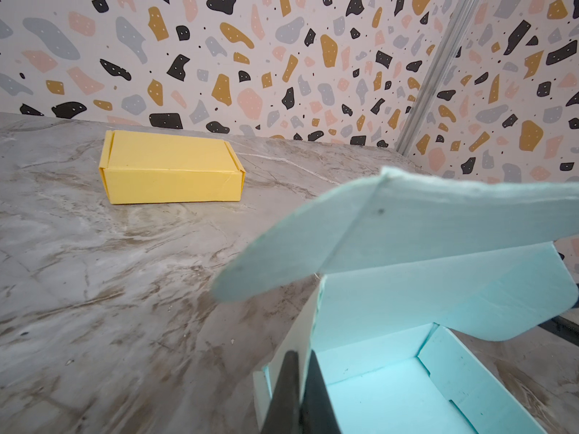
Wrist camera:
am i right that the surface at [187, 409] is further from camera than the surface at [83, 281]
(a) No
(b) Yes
a
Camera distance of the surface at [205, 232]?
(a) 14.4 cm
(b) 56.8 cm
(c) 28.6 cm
c
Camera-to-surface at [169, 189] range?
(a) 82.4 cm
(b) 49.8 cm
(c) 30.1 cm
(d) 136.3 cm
c
